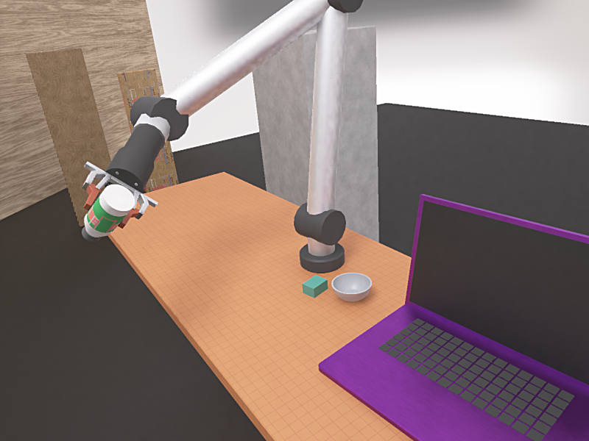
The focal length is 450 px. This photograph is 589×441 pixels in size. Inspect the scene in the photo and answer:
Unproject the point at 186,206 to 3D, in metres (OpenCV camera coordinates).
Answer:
(-0.362, -0.048, 1.494)

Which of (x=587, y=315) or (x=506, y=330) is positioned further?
(x=506, y=330)

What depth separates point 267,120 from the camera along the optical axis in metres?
2.165

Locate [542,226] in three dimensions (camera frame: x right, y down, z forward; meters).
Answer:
(0.363, 0.008, 0.651)

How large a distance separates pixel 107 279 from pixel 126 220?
2.031 m

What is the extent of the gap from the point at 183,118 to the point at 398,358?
0.592 meters

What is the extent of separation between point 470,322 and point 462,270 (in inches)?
3.59

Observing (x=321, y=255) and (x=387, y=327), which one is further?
(x=321, y=255)

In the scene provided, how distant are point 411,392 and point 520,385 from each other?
6.25 inches

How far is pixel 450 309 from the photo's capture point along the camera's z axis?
31.08 inches

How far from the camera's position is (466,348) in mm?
735

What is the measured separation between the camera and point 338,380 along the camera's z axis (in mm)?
698

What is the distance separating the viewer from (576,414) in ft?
1.977

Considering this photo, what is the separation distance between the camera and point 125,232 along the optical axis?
4.382 ft

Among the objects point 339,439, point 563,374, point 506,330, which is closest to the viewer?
point 339,439

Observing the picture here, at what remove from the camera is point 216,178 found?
1.748 metres

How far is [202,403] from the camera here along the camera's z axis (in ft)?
5.320
